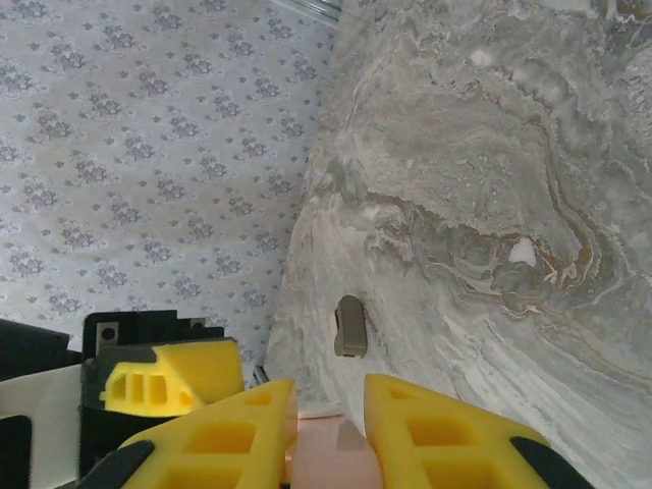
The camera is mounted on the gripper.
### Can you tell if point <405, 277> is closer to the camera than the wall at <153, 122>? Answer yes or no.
yes

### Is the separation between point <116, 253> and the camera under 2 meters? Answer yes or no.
yes

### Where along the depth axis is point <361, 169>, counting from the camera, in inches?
20.3 inches

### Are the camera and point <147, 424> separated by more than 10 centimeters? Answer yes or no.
yes

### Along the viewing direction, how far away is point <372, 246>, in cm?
44.9 centimeters

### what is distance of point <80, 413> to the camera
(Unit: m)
0.184 meters

